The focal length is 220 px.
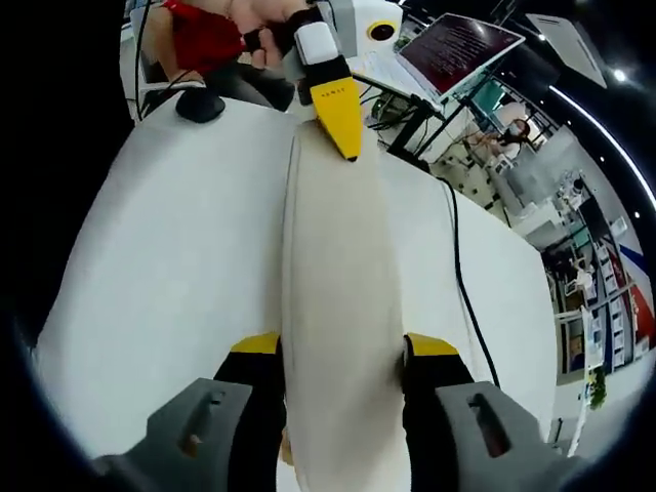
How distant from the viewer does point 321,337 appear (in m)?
0.09

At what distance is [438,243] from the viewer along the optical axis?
1.000 feet

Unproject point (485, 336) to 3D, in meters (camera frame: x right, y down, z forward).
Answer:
(0.228, 0.151, 0.259)

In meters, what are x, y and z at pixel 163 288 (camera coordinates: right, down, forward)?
(-0.153, 0.042, 0.139)

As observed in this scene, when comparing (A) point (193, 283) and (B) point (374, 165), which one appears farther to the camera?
(A) point (193, 283)

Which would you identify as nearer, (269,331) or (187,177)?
(269,331)

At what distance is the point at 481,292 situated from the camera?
29.9 centimetres

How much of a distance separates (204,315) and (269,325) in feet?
0.19

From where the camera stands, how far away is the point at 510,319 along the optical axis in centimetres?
30.8

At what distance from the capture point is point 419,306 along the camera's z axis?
237mm

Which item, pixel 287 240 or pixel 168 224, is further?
pixel 168 224

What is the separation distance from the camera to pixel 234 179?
0.22 m

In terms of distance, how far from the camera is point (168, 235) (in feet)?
0.53

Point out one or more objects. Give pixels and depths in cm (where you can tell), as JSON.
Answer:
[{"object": "screen", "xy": [456, 46]}, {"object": "white table", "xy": [185, 256], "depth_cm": 16.1}, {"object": "long white cutlery case", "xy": [340, 267], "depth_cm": 10.2}, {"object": "black mouse", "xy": [200, 103], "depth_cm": 22.4}]

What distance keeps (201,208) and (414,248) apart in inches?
10.29

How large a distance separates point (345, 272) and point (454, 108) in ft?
6.19

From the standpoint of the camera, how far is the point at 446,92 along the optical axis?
0.28 meters

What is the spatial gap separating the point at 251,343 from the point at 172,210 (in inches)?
6.83
